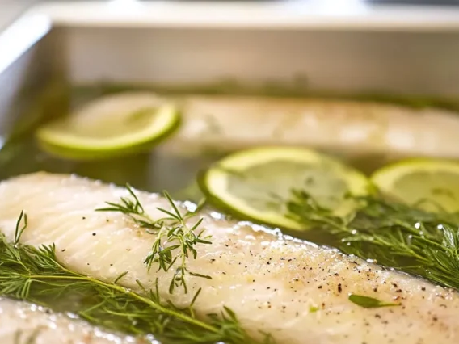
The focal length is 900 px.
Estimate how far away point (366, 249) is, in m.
0.303
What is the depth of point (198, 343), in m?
0.264
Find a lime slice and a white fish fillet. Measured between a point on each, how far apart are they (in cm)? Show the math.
Lime slice: pixel (279, 180), depth ≈ 33.9 cm
White fish fillet: pixel (271, 288), depth ≈ 27.7 cm
Gap in the image plane ≈ 3.7 cm
Depth gap = 33.9 - 27.7 = 6.2 cm
Total distance = sqrt(gap in the image plane^2 + depth gap^2) = sqrt(3.7^2 + 6.2^2) = 7.2 cm
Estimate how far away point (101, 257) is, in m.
0.289
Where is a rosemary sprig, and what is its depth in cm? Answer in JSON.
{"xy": [114, 306], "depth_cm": 27.4}
